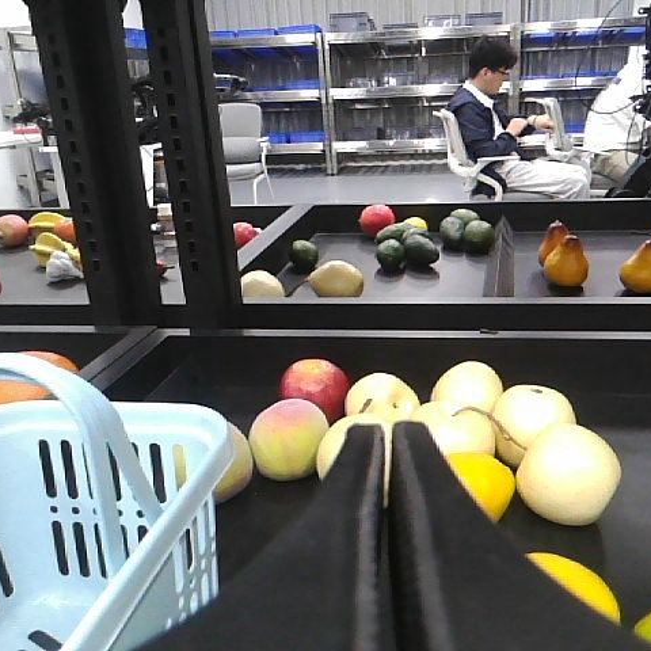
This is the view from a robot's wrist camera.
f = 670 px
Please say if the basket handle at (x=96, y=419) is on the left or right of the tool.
Left!
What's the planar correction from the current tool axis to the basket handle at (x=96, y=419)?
Move the gripper 12.2 cm left and 8.0 cm down.
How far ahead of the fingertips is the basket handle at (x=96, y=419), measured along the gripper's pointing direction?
I'd say 15.5 cm.
